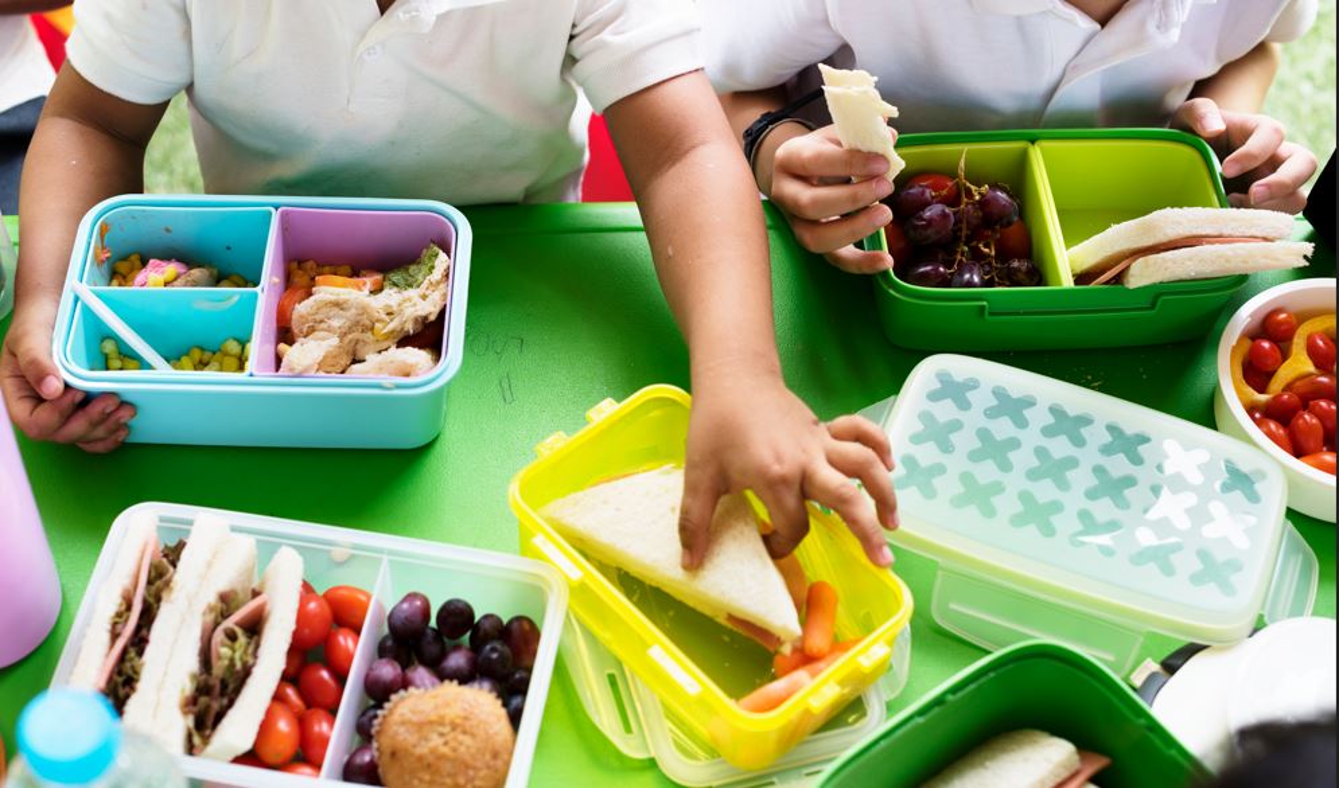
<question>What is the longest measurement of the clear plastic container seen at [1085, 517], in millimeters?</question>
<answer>218 millimeters</answer>
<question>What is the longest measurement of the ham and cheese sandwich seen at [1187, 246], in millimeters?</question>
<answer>114 millimeters</answer>
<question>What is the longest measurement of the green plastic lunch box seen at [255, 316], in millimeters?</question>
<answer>188 millimeters</answer>
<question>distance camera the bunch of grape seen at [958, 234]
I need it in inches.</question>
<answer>37 inches</answer>
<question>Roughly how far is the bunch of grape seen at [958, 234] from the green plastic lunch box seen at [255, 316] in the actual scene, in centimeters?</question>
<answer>35 centimeters</answer>
